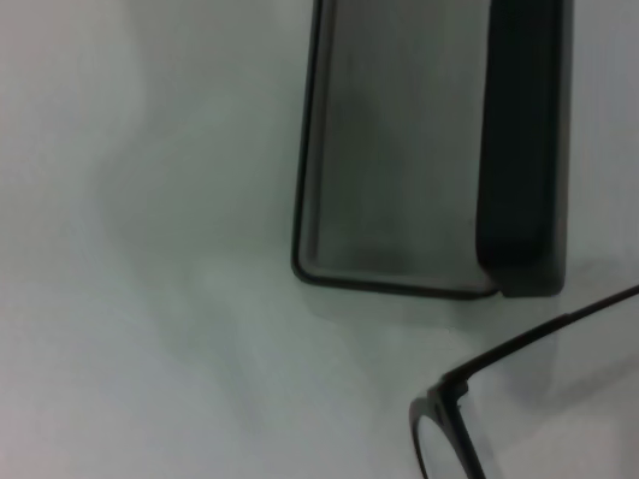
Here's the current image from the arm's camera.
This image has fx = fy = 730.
<question>I need the actual distance from point (1, 12) to point (580, 228), not the on-screen one. Answer in cm. Roughly is fine. Number only.</question>
<answer>21</answer>
<question>Estimate how far from the lens point (5, 82) is. Answer in cm. Roughly is fine. Number only.</question>
<answer>25</answer>
<question>What depth would a depth sensor at the camera report for point (154, 255) (cm)? Roughly is fine. Number only.</question>
<answer>24</answer>
